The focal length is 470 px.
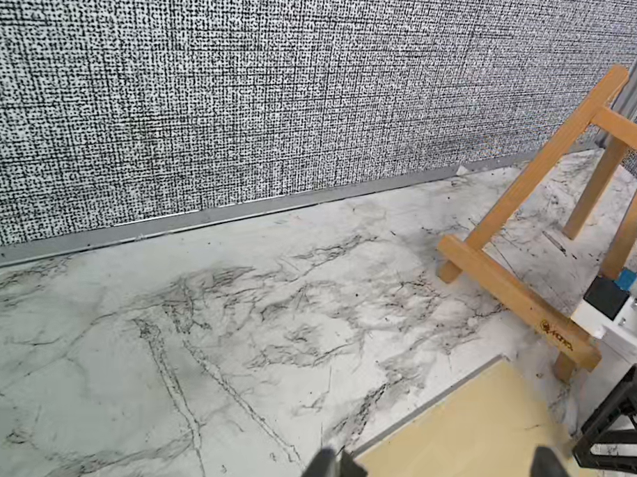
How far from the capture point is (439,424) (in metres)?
0.396

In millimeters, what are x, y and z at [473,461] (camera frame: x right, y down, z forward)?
(130, 172, 379)

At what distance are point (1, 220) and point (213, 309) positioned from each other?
19.7 cm

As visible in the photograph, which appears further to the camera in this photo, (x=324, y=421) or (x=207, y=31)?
(x=207, y=31)

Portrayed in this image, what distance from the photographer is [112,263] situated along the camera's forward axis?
472 mm

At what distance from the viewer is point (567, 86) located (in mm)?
666

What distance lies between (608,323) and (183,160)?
1.405 feet

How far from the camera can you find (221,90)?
1.573 ft

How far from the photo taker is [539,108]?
2.204ft

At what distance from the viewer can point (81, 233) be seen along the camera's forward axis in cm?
49.0

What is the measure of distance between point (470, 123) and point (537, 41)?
138 mm

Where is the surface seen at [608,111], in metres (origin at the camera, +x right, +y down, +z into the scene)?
(0.269, -0.110, 0.380)

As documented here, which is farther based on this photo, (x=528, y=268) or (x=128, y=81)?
(x=528, y=268)

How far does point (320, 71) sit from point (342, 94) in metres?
0.041

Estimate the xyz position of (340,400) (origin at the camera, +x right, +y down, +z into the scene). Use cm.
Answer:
(2.4, 12.7, 40.7)

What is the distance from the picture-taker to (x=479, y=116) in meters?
0.632

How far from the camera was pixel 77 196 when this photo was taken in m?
0.496

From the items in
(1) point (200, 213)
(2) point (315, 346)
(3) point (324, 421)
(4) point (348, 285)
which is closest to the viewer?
(3) point (324, 421)

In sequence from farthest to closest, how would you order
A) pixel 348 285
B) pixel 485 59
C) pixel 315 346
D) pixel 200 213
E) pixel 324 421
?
pixel 485 59
pixel 200 213
pixel 348 285
pixel 315 346
pixel 324 421

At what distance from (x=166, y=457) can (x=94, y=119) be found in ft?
0.888

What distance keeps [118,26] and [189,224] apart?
182mm

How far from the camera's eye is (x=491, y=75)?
1.939 ft

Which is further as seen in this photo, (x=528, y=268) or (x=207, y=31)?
(x=528, y=268)
